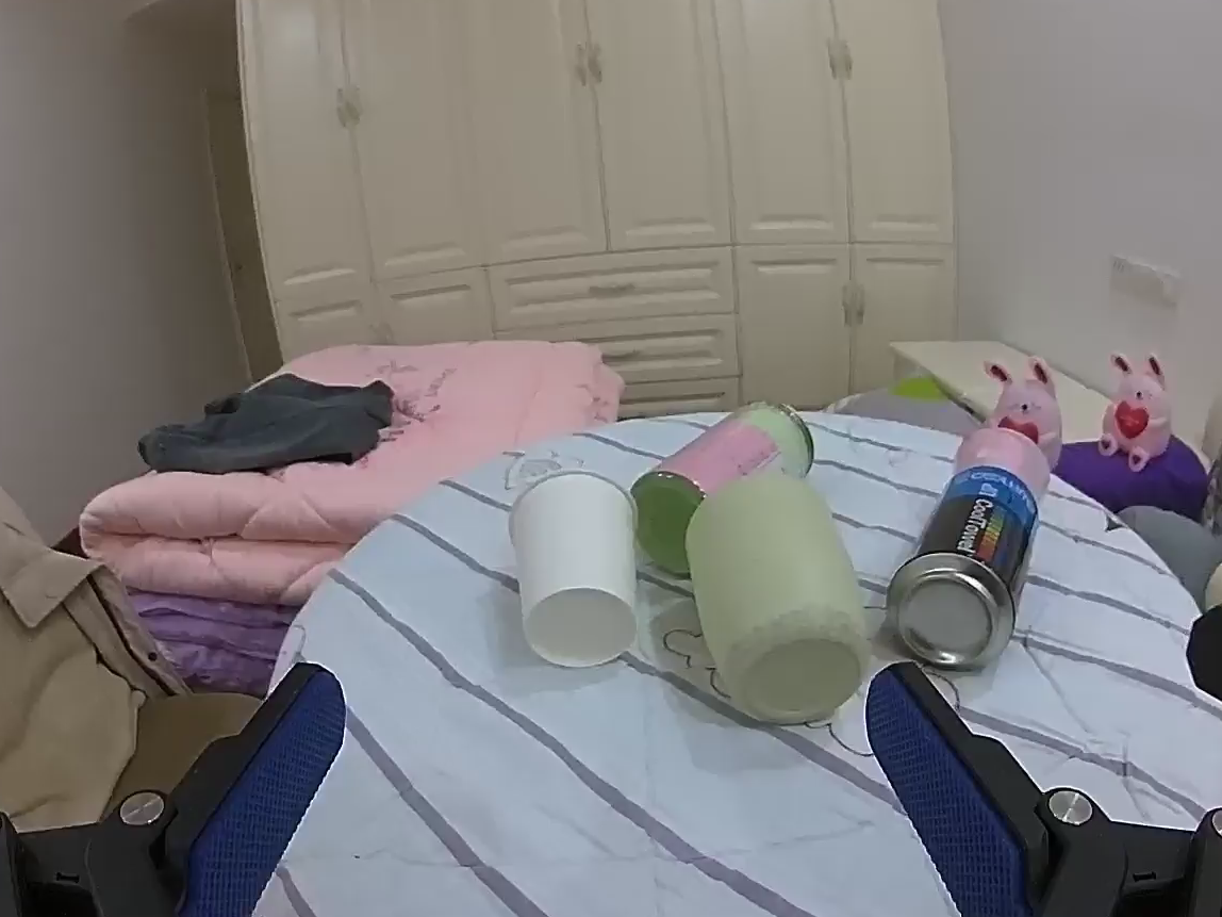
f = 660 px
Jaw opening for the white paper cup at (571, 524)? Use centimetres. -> 5.6 cm
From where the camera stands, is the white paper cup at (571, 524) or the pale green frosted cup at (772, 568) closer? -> The pale green frosted cup
